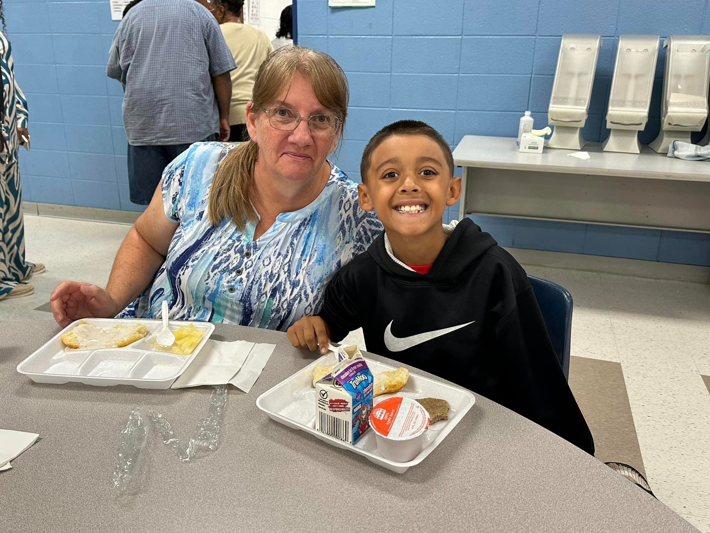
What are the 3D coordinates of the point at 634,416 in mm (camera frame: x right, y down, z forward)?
(1043, 560, 2062)

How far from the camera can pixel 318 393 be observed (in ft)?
2.64

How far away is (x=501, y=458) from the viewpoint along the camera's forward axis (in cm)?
78

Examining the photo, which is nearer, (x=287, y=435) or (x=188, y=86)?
(x=287, y=435)

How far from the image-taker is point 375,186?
1.23 m

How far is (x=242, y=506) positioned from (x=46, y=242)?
3923 millimetres

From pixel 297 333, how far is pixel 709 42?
2839 millimetres

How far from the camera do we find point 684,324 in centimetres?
282

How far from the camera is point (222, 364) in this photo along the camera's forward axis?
1021mm

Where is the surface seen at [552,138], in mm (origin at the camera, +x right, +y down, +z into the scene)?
(1096, -710, 3064)

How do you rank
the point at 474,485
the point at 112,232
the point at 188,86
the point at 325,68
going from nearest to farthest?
the point at 474,485
the point at 325,68
the point at 188,86
the point at 112,232

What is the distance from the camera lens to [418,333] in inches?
48.3

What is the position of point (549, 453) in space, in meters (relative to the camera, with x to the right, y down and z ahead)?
(0.28, 0.27, 0.79)

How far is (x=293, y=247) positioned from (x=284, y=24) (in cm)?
281

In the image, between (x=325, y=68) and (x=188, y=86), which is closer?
(x=325, y=68)

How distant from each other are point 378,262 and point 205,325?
394mm

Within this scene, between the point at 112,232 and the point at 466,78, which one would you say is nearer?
the point at 466,78

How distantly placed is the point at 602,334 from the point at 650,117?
138cm

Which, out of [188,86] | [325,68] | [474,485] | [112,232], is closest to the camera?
[474,485]

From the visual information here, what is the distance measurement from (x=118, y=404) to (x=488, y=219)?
305 cm

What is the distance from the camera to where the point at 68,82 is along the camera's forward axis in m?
4.21

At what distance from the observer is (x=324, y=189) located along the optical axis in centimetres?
140

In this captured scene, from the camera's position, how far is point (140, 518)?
27.0 inches
